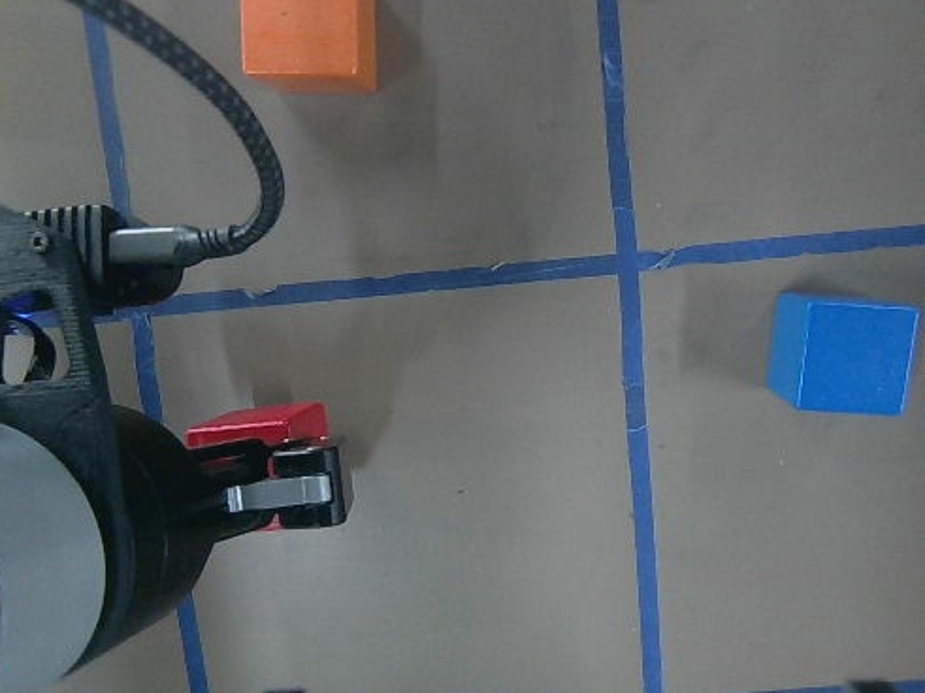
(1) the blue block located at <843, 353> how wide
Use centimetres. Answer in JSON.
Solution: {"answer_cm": 6.2}
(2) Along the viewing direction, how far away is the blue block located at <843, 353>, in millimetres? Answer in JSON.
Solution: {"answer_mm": 384}
